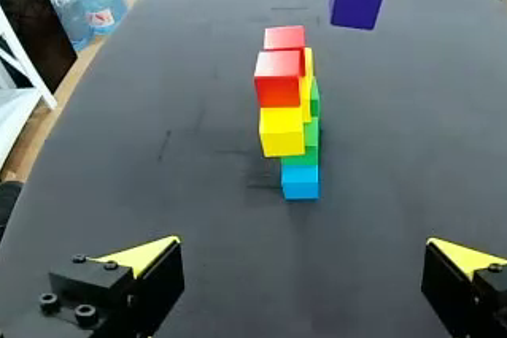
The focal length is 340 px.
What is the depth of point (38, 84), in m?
1.280
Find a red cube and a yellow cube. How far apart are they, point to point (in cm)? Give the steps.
Red cube: pixel (277, 70), depth ≈ 22.7 cm
Yellow cube: pixel (280, 126), depth ≈ 23.2 cm
Difference in the image plane ≈ 3.8 cm
Depth difference = 23.2 - 22.7 = 0.5 cm
Straight-line distance = sqrt(difference in the image plane^2 + depth difference^2) = sqrt(3.8^2 + 0.5^2) = 3.8 cm
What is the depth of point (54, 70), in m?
1.513
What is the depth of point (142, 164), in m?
0.320
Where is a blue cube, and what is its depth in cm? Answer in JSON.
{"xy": [298, 176], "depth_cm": 27.3}
